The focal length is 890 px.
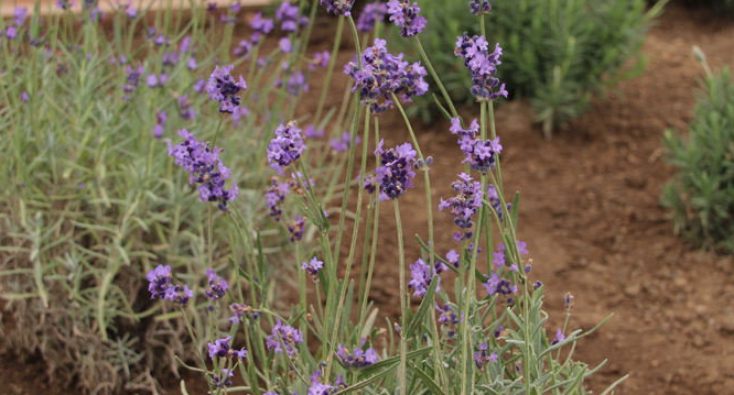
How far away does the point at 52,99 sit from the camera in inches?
96.5

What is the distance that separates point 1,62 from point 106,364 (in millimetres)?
1139

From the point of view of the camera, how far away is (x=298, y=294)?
9.31 ft

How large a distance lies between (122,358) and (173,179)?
0.51 m

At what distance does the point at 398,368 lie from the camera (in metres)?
1.69

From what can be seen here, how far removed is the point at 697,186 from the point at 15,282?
7.15ft

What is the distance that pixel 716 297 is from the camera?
2861mm

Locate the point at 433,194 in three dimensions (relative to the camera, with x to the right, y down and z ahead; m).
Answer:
(0.26, -0.01, 3.40)

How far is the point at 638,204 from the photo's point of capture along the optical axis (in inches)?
132

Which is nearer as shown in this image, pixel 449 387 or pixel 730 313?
pixel 449 387

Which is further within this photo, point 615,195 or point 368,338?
point 615,195

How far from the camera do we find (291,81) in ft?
9.65

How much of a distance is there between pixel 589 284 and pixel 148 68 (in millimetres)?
1566

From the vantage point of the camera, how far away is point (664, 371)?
254 centimetres

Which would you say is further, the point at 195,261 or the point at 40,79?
the point at 40,79

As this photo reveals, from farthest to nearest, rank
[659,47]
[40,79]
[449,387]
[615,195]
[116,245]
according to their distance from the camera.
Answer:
[659,47] → [615,195] → [40,79] → [116,245] → [449,387]

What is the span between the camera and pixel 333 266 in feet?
5.02

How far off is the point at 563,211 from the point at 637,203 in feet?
0.98

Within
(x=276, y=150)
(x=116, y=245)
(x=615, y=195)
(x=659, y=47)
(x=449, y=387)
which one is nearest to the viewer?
(x=276, y=150)

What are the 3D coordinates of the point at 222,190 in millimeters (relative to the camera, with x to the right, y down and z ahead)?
(-241, -11, 1478)

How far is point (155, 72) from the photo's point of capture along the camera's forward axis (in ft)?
8.80

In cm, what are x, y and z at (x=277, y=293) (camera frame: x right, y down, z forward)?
(-26, 28, 260)

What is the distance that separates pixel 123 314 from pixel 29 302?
17.8 inches
